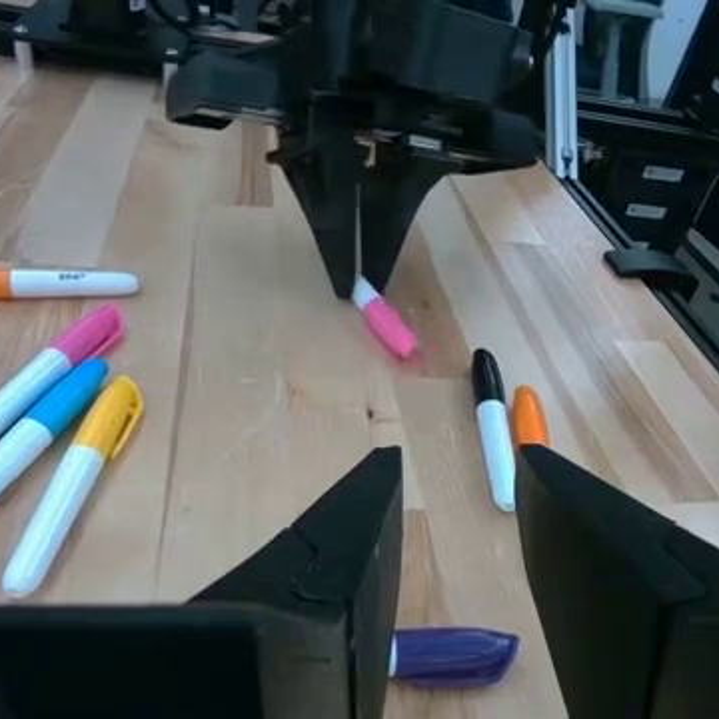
**Question:** Getting the pink-capped marker at pixel (96, 330) to the pink marker at pixel (390, 328) means moving it which way on screen, right or left?
**Answer:** right

**Question:** Advancing 100 mm: do the gripper fingertips pass the pink-capped marker at pixel (96, 330)? Return a boolean.
**Answer:** false

